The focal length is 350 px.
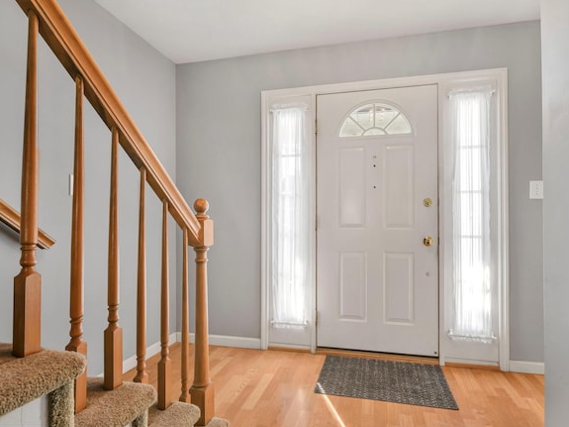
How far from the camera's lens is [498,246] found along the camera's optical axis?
2.58m

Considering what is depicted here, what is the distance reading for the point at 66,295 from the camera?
210 centimetres

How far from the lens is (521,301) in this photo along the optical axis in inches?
101

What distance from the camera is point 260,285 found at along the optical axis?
3.08m

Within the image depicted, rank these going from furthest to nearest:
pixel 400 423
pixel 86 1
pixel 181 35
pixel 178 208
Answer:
1. pixel 181 35
2. pixel 86 1
3. pixel 400 423
4. pixel 178 208

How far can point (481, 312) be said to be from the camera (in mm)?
2604

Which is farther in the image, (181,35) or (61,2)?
(181,35)

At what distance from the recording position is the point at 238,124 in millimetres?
3147

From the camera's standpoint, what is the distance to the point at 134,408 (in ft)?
3.30

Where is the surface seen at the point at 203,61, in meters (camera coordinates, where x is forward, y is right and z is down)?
(3.24, -0.75, -1.40)

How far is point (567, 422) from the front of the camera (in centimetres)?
103

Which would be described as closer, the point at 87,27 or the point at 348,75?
the point at 87,27

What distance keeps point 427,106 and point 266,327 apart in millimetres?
2271

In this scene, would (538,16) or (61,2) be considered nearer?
(61,2)

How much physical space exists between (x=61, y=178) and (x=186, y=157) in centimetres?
130

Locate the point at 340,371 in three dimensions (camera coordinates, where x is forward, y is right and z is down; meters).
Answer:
(2.57, 0.42, 1.16)

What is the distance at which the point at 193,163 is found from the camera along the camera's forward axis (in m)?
3.26

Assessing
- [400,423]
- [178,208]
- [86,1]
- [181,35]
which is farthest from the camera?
[181,35]

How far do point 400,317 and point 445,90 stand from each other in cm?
182

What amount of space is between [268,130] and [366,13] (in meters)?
1.15

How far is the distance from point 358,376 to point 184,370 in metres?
1.44

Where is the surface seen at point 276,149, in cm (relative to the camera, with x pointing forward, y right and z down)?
(304, -7, -56)

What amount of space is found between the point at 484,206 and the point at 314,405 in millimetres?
1872
